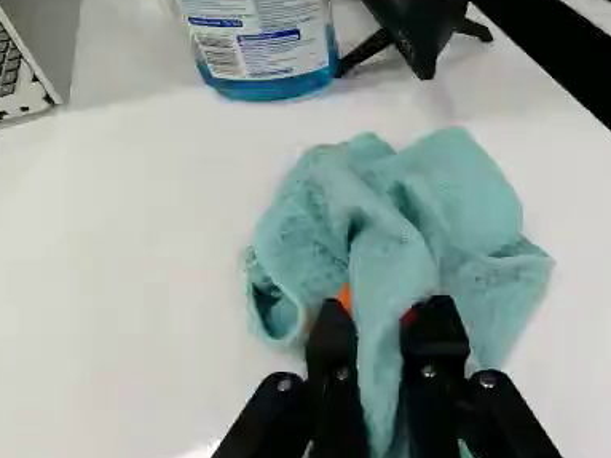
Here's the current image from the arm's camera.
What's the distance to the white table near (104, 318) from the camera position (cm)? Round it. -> ~24 cm
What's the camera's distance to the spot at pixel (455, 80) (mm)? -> ~305 mm
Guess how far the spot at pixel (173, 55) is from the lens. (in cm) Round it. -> ~38 cm
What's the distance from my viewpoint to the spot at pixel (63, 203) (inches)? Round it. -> ~11 in
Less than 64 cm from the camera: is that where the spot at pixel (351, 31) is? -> Yes
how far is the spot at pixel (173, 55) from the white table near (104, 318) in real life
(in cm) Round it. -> ~25 cm
